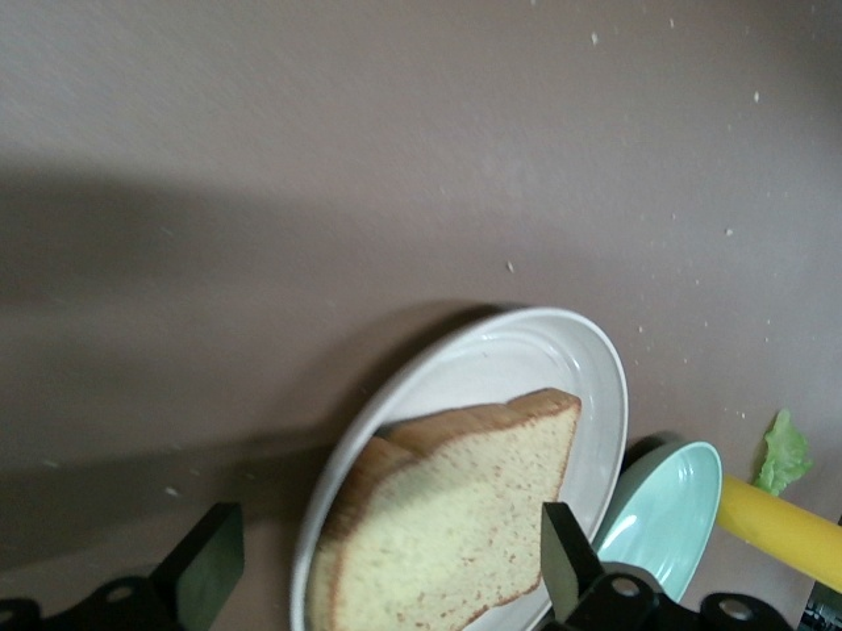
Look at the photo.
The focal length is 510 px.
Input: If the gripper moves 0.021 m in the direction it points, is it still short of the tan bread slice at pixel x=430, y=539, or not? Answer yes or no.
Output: yes
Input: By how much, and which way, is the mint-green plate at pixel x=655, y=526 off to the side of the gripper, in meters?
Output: I'd say 0.199 m right.
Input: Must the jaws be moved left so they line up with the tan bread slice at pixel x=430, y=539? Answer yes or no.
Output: no
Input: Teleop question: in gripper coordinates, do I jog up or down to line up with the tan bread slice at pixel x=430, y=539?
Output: Move the gripper down.
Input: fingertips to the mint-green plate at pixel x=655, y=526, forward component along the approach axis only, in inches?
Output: Estimated 9.5 in.
